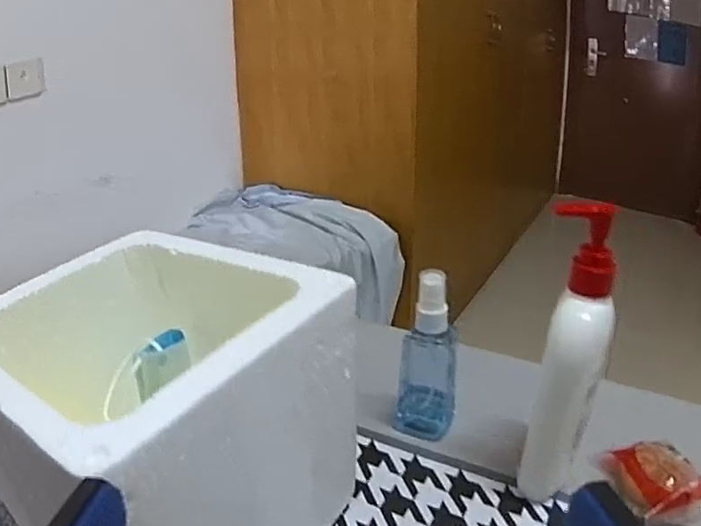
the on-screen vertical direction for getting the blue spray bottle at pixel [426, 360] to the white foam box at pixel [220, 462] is down
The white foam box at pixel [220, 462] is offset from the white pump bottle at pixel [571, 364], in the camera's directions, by 181 mm left, 34 mm down and 79 mm back.
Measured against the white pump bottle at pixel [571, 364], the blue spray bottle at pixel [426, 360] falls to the left in the image.
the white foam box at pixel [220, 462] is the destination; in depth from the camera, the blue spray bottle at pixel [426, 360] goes closer
